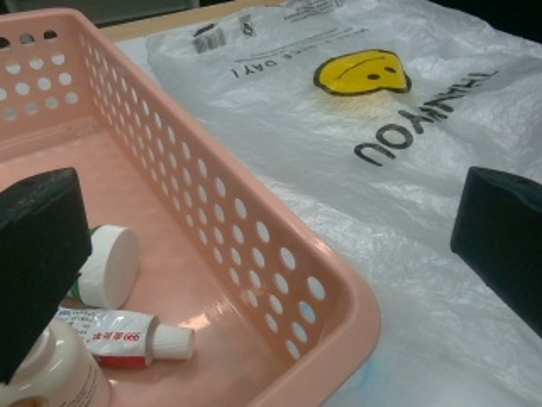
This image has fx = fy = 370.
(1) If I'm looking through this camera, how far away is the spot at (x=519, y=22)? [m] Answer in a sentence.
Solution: The range from the camera to the spot at (x=519, y=22) is 0.476m.
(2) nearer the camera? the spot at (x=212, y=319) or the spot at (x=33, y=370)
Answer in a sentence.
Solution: In this photo, of the spot at (x=212, y=319) and the spot at (x=33, y=370), the one closer to the camera is the spot at (x=33, y=370).
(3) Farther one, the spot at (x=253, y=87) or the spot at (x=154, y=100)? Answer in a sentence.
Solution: Looking at the spot at (x=253, y=87) and the spot at (x=154, y=100), the one further back is the spot at (x=253, y=87).
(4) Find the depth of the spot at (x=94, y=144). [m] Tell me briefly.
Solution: The spot at (x=94, y=144) is at a depth of 0.274m.
